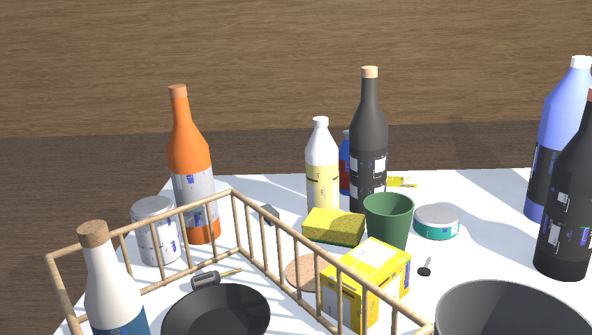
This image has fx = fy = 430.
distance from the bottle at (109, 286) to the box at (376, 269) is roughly 353 millimetres
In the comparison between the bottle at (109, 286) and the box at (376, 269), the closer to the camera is the bottle.
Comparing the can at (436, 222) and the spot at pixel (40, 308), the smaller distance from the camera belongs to the can at (436, 222).
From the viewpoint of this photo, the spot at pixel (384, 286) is 608 millimetres away.
